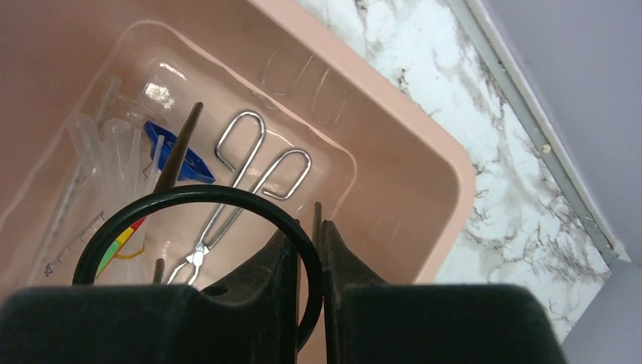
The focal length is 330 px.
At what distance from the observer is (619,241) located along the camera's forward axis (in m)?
0.481

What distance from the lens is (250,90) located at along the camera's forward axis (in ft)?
0.748

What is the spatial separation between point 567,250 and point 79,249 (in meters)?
0.549

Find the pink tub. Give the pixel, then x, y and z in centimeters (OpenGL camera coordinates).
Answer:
(448,176), at (6.5, 0.4, -16.8)

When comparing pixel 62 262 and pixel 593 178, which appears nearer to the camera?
pixel 62 262

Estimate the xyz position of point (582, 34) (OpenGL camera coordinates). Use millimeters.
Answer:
(230, 132, -288)

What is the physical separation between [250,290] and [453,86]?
1.059ft

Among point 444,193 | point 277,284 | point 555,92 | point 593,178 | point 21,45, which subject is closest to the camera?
point 277,284

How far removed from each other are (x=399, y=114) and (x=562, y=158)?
0.371m

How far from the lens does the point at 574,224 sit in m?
0.437

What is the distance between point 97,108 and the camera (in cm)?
20.0

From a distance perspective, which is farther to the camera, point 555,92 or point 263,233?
point 555,92

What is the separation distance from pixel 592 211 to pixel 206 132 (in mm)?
507

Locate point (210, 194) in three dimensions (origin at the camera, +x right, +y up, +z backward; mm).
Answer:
(-36, -3, -106)

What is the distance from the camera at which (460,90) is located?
335 mm

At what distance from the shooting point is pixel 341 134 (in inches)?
8.66

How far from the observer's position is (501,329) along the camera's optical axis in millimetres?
31

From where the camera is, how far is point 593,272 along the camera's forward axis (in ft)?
1.547

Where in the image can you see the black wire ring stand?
[198, 192]
